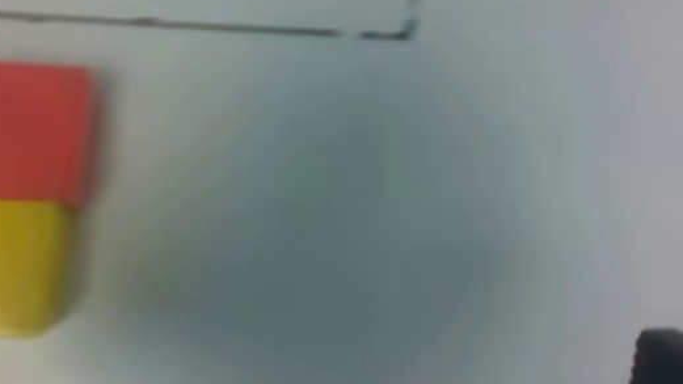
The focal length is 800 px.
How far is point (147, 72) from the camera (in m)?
0.28
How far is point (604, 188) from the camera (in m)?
0.28
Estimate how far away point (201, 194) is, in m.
0.28
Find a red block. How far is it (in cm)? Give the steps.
Location: (17, 118)
Endpoints: (10, 198), (20, 63)
Size in the image = √((20 - 10)² + (198 - 63)²) = 135 px
Actual size ≈ 4.3 cm
Distance = focal length · actual size / size in the image = 800 · 4.3 / 135 = 25.5 cm
